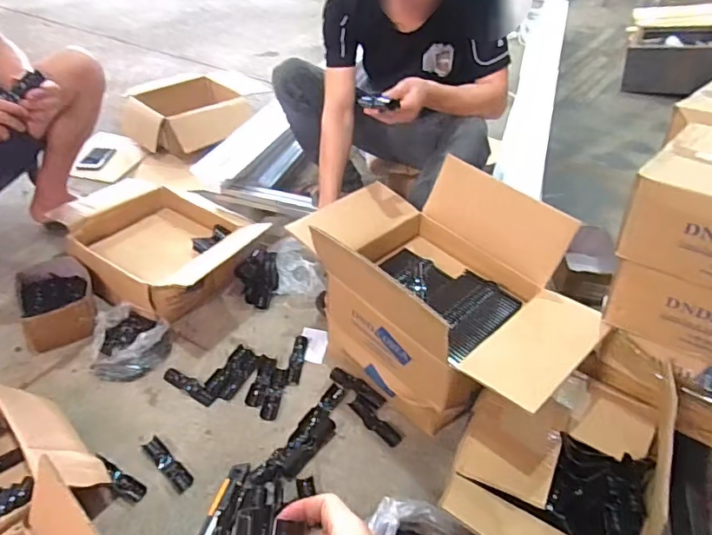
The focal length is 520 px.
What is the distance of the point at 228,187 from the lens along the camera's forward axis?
4.551ft

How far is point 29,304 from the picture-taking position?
1.205 metres

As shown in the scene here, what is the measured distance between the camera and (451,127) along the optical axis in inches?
46.10

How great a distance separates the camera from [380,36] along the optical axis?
4.215 ft

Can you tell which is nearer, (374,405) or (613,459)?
(613,459)

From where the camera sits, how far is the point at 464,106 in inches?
46.06

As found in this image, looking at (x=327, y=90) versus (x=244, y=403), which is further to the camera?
(x=327, y=90)

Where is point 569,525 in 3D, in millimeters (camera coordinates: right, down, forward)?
(326, 394, 801)

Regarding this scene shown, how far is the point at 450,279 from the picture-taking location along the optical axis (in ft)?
3.390

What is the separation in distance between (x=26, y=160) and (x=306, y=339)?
869 mm

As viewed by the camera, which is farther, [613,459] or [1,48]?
[1,48]

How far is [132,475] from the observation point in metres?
0.923

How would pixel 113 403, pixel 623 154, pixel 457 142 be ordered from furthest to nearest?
pixel 623 154 → pixel 457 142 → pixel 113 403

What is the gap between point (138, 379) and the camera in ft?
3.570

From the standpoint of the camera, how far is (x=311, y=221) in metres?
1.084

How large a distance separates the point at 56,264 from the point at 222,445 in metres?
0.694

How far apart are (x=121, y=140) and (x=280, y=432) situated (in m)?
1.367

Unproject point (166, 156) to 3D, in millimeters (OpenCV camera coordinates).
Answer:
(-658, -384, 1815)

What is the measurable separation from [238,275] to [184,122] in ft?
2.456

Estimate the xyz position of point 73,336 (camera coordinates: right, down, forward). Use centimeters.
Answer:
(-62.4, 15.2, 115.7)

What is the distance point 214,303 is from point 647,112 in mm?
1841

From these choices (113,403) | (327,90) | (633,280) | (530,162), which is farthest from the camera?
(530,162)

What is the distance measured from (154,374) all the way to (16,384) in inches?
10.95
